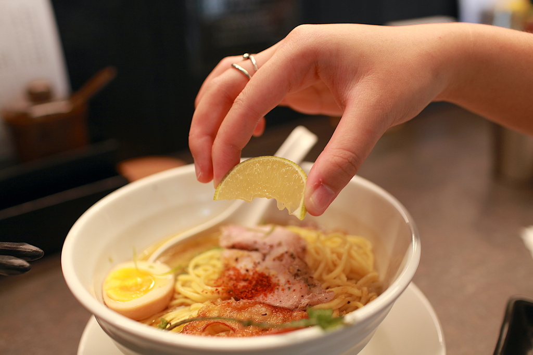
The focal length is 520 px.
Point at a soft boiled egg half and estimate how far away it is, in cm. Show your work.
Position in the image: (138, 288)
Opposite edges: (103, 294), (174, 283)
Apparent span = √((174 − 103)² + (294 − 283)²) = 72 px
Actual span ≈ 3.8 cm
Depth = focal length × actual span ÷ apparent span = 520 × 3.8 ÷ 72 = 27.4 cm
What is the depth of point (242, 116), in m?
0.252
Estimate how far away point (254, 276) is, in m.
0.286
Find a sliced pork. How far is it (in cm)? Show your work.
Position in the image: (268, 267)
Opposite edges: (220, 239), (327, 301)
Apparent span = √((327 − 220)² + (301 − 239)²) = 124 px
Actual span ≈ 6.9 cm
Depth = focal length × actual span ÷ apparent span = 520 × 6.9 ÷ 124 = 28.9 cm
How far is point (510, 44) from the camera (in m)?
0.272
